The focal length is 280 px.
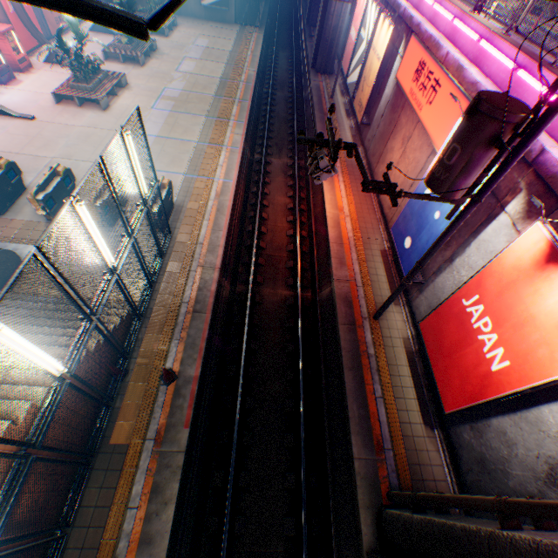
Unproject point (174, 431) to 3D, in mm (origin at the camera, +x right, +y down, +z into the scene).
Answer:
(-2776, 4054, 7434)

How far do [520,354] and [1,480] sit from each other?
9.39m

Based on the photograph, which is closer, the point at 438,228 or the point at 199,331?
the point at 438,228

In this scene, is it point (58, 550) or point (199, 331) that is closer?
point (58, 550)

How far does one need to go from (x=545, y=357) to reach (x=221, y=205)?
38.6 ft

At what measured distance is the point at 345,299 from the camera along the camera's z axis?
1062 cm

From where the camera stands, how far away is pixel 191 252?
10.9m

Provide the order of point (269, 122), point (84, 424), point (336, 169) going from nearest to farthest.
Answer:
1. point (336, 169)
2. point (84, 424)
3. point (269, 122)

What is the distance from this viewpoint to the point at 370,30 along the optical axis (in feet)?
51.9

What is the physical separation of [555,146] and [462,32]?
6.67 meters

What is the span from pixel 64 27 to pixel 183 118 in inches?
250

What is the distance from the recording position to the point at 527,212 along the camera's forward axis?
6.21m

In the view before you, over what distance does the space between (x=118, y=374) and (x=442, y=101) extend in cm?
1341

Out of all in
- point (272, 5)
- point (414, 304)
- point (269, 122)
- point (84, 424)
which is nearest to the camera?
point (84, 424)

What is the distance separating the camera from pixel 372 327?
10039 mm

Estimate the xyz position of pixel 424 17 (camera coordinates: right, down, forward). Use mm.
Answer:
(6288, -11349, 12086)

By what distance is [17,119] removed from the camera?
1455 centimetres

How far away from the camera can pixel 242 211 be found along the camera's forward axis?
583 inches

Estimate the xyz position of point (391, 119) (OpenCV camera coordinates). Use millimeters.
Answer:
(5503, -7858, 13703)

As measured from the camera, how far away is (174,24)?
25812mm

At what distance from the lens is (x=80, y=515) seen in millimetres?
6254

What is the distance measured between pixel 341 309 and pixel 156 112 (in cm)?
1611

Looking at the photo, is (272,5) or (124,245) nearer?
(124,245)
